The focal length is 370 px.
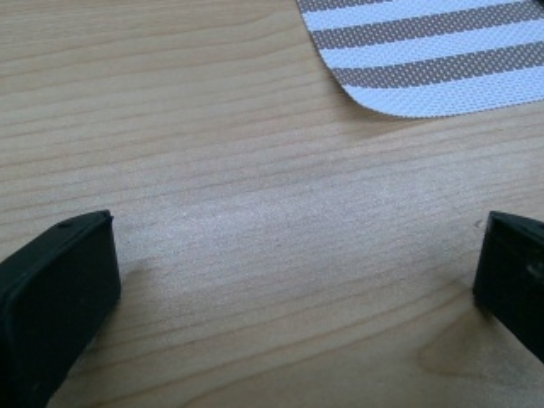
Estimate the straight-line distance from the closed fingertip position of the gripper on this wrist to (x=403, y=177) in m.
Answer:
0.038

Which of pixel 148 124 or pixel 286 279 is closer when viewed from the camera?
pixel 286 279

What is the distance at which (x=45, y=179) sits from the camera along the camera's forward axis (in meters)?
0.110

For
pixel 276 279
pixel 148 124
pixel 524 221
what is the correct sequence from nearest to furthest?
pixel 524 221 → pixel 276 279 → pixel 148 124

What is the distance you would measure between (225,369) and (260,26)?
121mm

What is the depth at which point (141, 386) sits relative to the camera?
87 millimetres

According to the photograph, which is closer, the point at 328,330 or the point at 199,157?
the point at 328,330

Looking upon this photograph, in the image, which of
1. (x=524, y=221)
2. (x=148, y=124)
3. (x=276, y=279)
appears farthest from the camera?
(x=148, y=124)

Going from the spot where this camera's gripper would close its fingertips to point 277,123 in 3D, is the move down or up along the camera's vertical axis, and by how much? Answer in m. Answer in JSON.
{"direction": "up", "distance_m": 0.034}

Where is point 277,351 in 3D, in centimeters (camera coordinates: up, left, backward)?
(-3.7, -0.1, -9.2)

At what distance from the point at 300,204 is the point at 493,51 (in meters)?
0.097

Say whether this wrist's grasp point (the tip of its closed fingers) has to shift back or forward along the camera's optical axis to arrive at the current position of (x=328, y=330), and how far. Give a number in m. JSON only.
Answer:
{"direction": "back", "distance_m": 0.020}

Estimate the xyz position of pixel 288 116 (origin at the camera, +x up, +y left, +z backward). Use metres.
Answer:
(0.029, -0.005, -0.123)

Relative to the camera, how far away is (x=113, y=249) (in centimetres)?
8.1

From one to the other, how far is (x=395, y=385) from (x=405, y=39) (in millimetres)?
118

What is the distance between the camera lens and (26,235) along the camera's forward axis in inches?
4.01

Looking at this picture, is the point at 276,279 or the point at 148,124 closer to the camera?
the point at 276,279

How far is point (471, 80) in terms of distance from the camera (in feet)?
0.430

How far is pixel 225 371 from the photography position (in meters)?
0.089

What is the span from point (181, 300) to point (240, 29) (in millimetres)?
103

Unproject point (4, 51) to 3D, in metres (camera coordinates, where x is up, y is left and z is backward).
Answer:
(0.056, 0.099, -0.132)

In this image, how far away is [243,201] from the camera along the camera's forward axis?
109mm

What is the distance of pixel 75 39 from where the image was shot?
0.136 metres

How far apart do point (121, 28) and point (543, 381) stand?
0.173 meters

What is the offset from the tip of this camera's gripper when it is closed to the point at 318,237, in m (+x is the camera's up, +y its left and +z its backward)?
(-0.002, -0.008, 0.009)

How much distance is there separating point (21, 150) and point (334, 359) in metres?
0.113

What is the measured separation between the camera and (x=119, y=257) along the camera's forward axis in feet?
0.329
